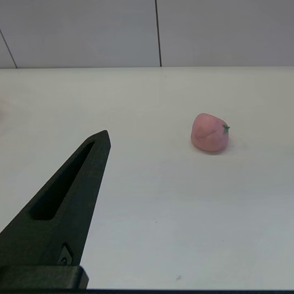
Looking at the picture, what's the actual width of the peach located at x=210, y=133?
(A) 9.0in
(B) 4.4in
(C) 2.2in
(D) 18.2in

(C) 2.2in

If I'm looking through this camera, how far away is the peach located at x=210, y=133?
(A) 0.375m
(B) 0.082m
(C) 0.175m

(A) 0.375m

